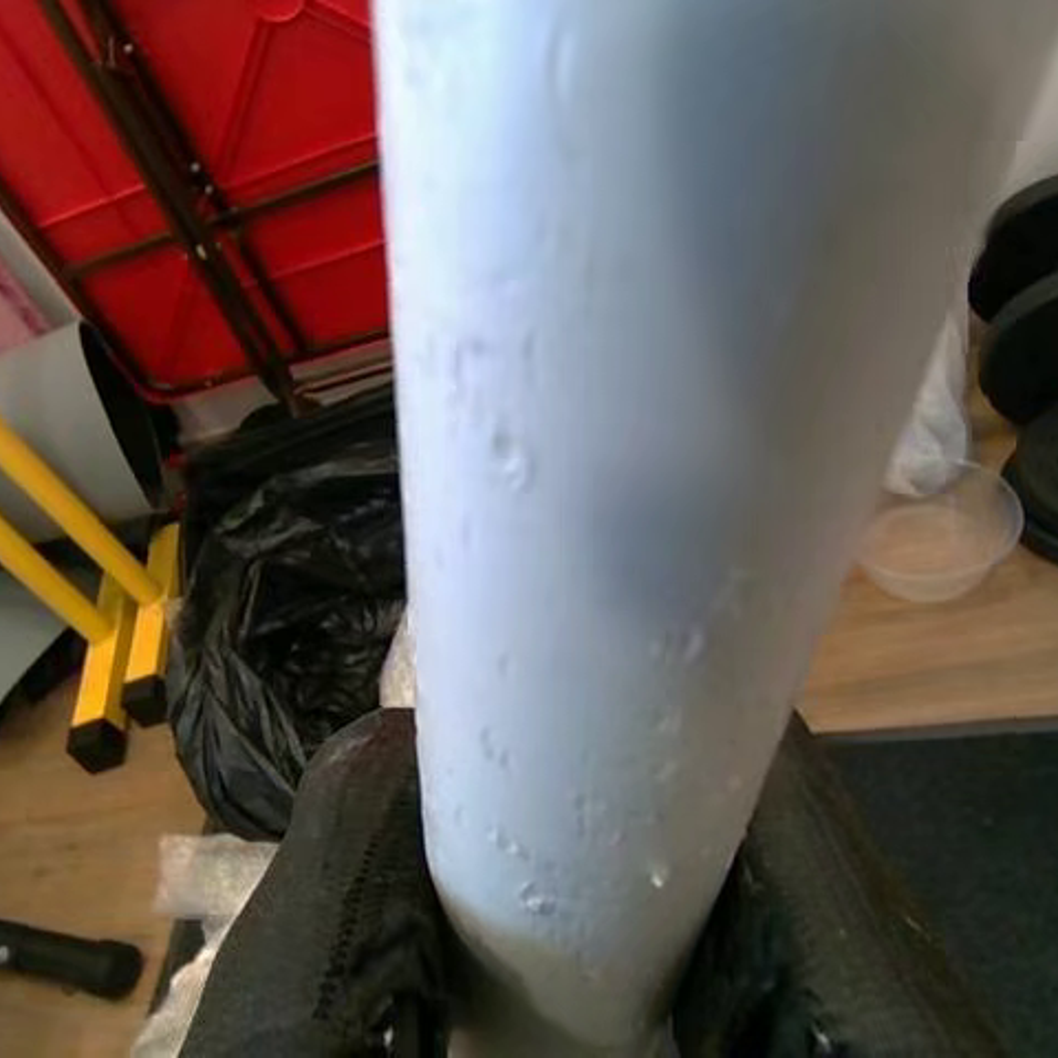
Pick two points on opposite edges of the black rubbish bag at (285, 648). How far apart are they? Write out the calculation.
Real span ~ 37.2 cm
Edge pixels: (265, 837), (307, 443)
Apparent span = sqrt((307 - 265)**2 + (837 - 443)**2) = 396 px
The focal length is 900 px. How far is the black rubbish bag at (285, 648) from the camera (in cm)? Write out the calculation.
Distance from the camera = focal length * real span / apparent span = 900 * 37.2 / 396 = 84.5 cm
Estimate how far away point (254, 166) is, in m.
0.968
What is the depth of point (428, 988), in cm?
6.2
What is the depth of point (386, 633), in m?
0.898
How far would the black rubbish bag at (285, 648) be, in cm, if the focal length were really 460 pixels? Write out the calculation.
Distance from the camera = focal length * real span / apparent span = 460 * 37.2 / 396 = 43.2 cm
